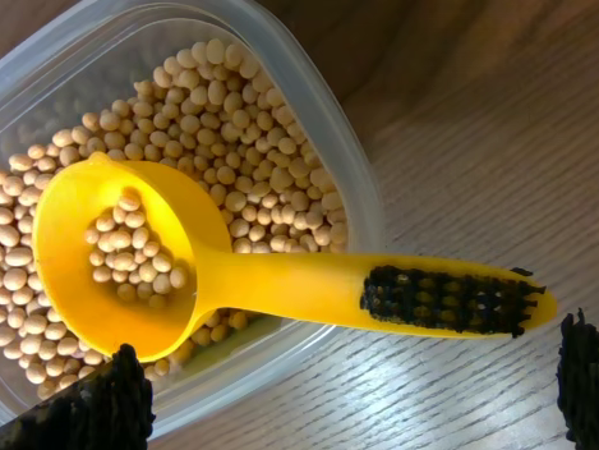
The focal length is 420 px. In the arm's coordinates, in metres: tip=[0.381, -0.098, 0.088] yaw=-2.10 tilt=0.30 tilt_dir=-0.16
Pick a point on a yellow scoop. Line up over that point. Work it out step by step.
Yellow scoop: at (125, 261)
Where the gripper would land: (347, 337)
Offset right in the picture ≈ -0.086 m
Offset up in the picture ≈ 0.012 m
Picture right, in the arm's axes = (cos(yaw), sin(yaw)) = (cos(-2.10), sin(-2.10)) = (-0.505, -0.863)
Picture up, in the arm's axes = (-sin(yaw), cos(yaw)) = (0.863, -0.505)
Move = offset right · picture right + offset up · picture up = -0.086 · (-0.505, -0.863) + 0.012 · (0.863, -0.505) = (0.054, 0.068) m
New position = tip + move = (0.381, -0.098) + (0.054, 0.068) = (0.435, -0.030) m
Length of the move = √(0.054² + 0.068²) = 0.087 m
Lined up before moving (within 0.02 m)? 0.087 ≥ 0.02, so no
